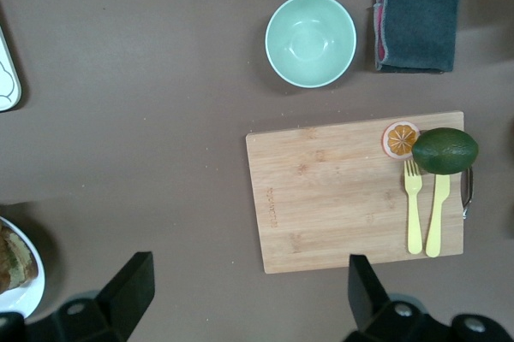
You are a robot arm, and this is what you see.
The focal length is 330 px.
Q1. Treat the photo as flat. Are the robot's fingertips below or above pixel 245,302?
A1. above

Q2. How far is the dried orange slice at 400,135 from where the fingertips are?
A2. 0.389 metres

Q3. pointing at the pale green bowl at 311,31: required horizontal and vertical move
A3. right: 0.064 metres; up: 0.180 metres

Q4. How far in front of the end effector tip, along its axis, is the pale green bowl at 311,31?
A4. 0.329 metres

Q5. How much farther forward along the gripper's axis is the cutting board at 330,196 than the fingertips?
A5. 0.349 metres

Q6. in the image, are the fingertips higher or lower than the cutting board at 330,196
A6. lower

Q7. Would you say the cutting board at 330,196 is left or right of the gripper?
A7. right

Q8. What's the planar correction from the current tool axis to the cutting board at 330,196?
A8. right: 0.099 metres; down: 0.067 metres

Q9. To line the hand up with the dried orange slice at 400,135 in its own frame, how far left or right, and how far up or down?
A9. right: 0.199 metres; up: 0.030 metres

